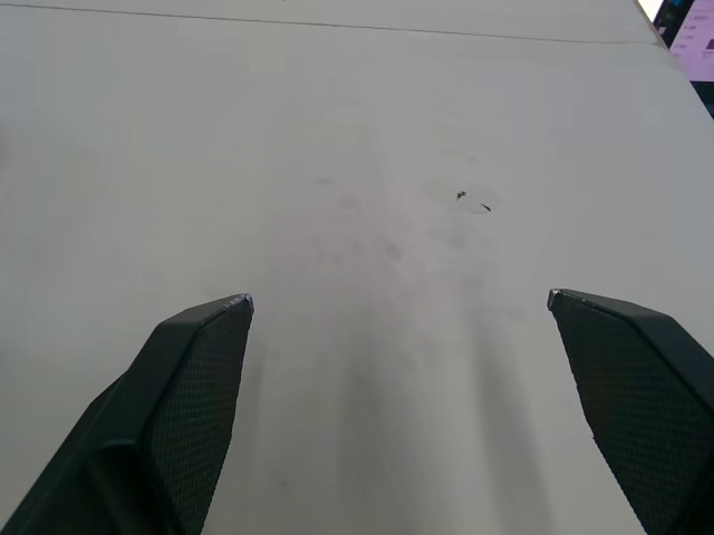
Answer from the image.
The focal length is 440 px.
Say the depth of the point at [373, 457]. (in centimetres)
=> 12.8
The point at [362, 120] to the point at [431, 344], how far? (in centimetres)
=> 12.2
which one closer to camera, the point at [366, 409] or the point at [330, 250]?
=> point at [366, 409]
